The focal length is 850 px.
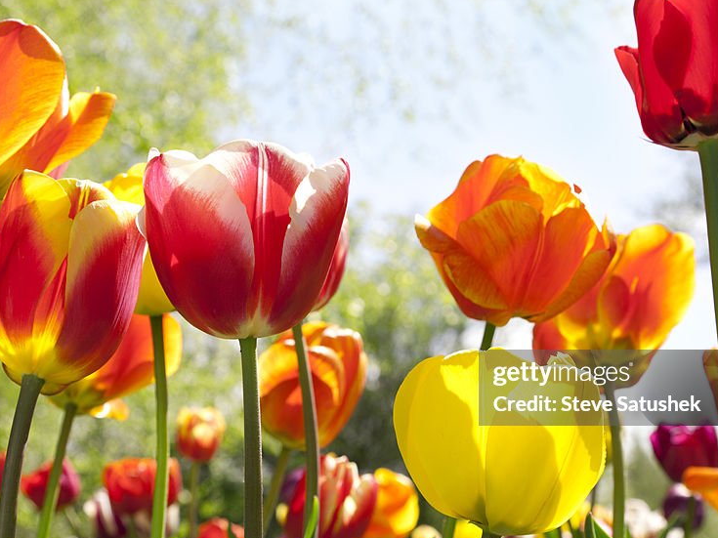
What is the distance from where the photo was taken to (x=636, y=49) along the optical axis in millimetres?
334

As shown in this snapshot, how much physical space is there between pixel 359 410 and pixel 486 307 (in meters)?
4.58

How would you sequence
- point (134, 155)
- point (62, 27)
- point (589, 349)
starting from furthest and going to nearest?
point (134, 155) > point (62, 27) > point (589, 349)

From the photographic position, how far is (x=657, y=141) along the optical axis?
0.31 m

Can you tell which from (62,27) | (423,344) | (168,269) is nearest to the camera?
(168,269)

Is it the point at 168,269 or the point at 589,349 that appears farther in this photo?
the point at 589,349

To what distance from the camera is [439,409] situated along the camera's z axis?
0.28 m

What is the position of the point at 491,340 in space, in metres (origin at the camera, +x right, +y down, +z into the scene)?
(0.06, 0.03, 0.38)

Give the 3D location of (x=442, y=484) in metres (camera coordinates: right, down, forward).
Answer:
(0.03, 0.07, 0.28)

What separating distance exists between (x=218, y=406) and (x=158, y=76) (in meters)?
1.65

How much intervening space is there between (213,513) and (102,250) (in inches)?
92.5

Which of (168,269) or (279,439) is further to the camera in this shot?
(279,439)

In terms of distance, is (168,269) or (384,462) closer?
(168,269)

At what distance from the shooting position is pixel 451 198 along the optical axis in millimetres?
406

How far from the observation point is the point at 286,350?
484 mm

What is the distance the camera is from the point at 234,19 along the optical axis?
3241 mm

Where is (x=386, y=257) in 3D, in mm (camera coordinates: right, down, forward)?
(169, -71, 5229)

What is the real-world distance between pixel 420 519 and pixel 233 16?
2.52 metres

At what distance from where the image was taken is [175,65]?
3.96m

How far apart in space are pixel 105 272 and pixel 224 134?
3855 millimetres

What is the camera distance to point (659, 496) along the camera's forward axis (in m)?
4.14

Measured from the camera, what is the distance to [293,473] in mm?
756

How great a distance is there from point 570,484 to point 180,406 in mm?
3122
